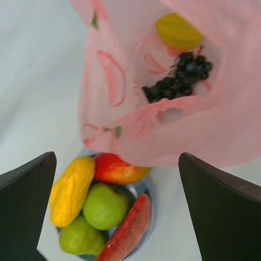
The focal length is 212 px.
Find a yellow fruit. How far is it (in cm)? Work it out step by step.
Location: (179, 31)
Opposite edges: (160, 18), (194, 48)
Apparent size = √((194 - 160)² + (48 - 18)²) = 45 px
True size ≈ 8.9 cm
Distance from the camera = focal length × true size / apparent size = 212 × 8.9 / 45 = 41.9 cm
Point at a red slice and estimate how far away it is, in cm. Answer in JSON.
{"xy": [127, 231], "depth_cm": 34.0}
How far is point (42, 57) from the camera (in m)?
0.52
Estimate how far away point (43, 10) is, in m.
0.55
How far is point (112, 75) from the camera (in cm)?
28.0
